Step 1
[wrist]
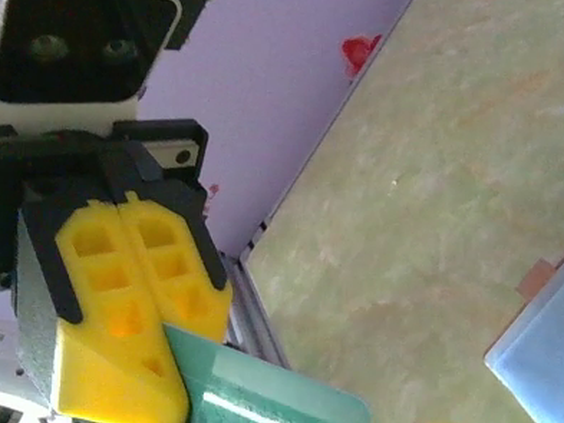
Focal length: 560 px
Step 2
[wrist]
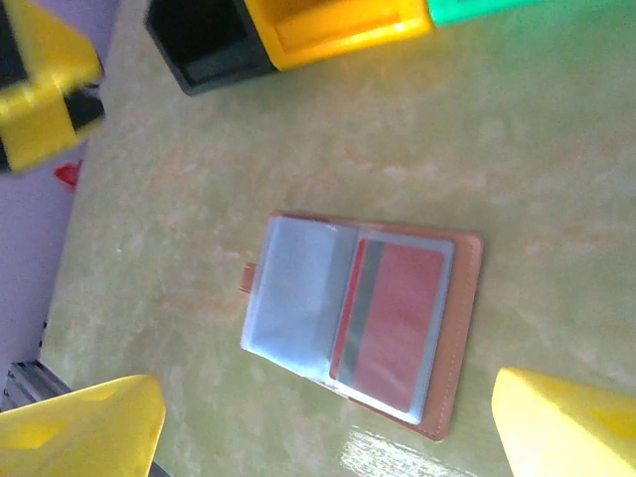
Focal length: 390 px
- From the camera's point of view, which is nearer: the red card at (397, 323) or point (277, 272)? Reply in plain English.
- The red card at (397, 323) and point (277, 272) differ in depth, and the closer of them is the red card at (397, 323).
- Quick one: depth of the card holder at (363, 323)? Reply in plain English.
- From the look of it, the card holder at (363, 323) is 0.226m from the camera.
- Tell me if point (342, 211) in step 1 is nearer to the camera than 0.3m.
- no
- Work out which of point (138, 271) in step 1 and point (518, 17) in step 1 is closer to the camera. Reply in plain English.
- Measured from the camera, the closer of point (138, 271) in step 1 and point (518, 17) in step 1 is point (138, 271) in step 1.
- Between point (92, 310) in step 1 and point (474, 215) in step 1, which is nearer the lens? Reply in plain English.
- Of point (92, 310) in step 1 and point (474, 215) in step 1, the one nearer the lens is point (92, 310) in step 1.
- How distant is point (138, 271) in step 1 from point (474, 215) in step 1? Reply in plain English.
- The distance separating point (474, 215) in step 1 and point (138, 271) in step 1 is roughly 0.273m.
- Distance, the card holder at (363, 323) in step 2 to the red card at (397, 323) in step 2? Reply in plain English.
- The vector from the card holder at (363, 323) in step 2 to the red card at (397, 323) in step 2 has a length of 0.022m.
